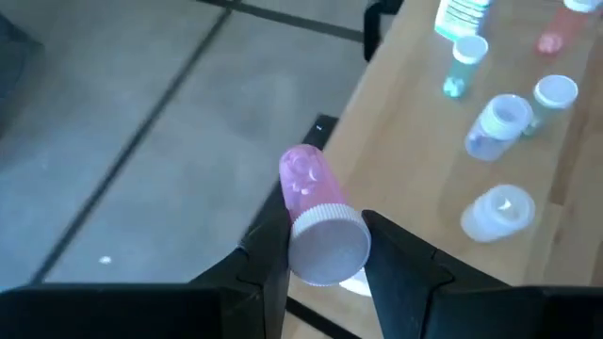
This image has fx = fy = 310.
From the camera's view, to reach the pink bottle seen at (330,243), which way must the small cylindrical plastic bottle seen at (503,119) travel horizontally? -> left
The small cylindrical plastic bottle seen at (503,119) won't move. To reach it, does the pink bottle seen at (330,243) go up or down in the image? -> up
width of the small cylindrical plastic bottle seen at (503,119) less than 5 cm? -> yep
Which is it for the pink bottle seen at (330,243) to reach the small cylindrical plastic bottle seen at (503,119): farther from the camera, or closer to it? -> farther
